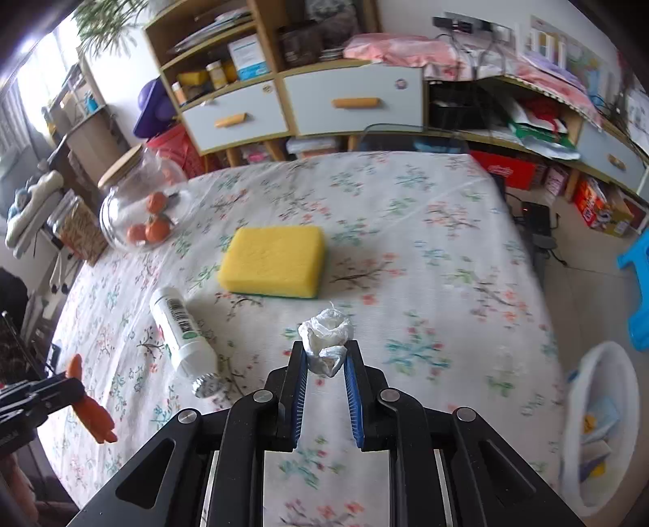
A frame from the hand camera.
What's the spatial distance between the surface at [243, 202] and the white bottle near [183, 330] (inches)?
Roughly 7.4 inches.
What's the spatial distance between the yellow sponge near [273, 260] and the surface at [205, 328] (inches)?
Roughly 3.6 inches.
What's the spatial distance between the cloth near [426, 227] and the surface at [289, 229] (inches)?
Roughly 5.1 inches.
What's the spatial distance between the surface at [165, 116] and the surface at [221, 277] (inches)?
Roughly 37.0 inches.
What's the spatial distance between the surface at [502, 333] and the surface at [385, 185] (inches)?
Roughly 7.8 inches.
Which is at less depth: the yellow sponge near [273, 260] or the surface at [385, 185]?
The yellow sponge near [273, 260].
